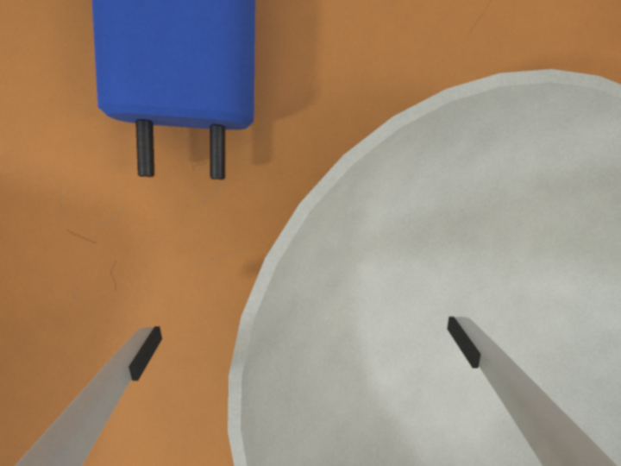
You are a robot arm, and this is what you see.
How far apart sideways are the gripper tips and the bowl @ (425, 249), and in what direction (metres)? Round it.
right by 0.04 m
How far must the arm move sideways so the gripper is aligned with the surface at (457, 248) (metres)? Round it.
right by 0.06 m
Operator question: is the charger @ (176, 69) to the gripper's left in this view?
yes
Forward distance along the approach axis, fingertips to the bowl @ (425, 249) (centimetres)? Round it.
4 cm
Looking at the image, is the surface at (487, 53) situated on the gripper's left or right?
right
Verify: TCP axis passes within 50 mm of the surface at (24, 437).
no
